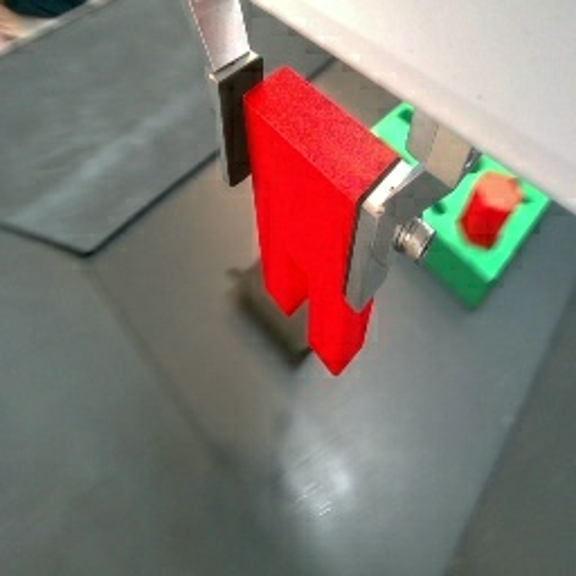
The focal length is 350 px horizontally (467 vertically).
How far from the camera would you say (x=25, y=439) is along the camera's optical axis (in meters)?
0.27

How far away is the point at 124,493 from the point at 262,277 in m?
0.24

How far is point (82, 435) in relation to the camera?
0.980ft

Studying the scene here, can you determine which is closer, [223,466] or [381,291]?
[223,466]

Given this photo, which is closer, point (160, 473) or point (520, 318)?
point (160, 473)

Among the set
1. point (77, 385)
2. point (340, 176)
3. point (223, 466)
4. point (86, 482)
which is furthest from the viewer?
point (223, 466)

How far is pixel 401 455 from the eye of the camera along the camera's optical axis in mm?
373

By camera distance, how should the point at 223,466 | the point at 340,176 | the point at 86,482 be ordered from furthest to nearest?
1. the point at 223,466
2. the point at 86,482
3. the point at 340,176

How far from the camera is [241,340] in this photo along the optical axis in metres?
0.43

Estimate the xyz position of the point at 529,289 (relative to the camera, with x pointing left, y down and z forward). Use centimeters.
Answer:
(-33.0, 0.1, 46.2)

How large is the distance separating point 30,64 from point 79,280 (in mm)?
224

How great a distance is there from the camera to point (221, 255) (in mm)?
487

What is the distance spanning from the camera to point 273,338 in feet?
1.42

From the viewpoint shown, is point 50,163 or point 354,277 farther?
point 50,163

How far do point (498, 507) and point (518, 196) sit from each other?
0.25m

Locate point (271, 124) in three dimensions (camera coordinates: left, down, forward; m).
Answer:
(0.004, -0.047, 0.134)

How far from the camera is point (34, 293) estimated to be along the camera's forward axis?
386mm

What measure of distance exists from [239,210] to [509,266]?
1.258 feet

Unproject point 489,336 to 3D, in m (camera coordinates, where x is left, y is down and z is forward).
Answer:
(-0.258, 0.045, 0.433)

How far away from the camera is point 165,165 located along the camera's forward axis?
1.744 feet

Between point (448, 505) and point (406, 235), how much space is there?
0.32m

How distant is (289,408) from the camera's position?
1.298ft

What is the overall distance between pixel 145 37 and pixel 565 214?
0.66m
